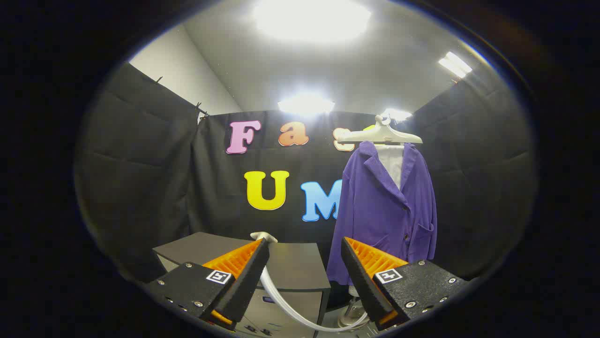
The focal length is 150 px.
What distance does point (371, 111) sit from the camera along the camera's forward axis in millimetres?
3157

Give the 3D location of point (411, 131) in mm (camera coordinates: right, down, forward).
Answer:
(983, -457, 1107)

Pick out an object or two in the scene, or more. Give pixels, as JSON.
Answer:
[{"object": "smooth plastic hanger", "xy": [380, 135]}]

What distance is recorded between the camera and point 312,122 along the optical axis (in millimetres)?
1198

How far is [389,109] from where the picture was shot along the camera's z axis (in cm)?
292.1

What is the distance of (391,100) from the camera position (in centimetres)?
257.7

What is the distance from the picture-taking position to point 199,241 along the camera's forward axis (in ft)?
1.436

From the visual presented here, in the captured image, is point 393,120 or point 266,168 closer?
point 266,168

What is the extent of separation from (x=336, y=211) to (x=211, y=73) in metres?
2.427

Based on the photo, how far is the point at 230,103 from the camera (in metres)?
2.228

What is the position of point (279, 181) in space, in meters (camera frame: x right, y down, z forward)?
(-0.172, 0.049, 1.050)

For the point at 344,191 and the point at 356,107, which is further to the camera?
the point at 356,107

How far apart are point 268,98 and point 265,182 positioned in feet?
8.026

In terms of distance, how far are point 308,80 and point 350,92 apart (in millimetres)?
884

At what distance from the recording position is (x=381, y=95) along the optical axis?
245.9 centimetres

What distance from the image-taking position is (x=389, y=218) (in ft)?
1.446

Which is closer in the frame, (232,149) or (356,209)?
(356,209)

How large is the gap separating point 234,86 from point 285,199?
7.917 feet
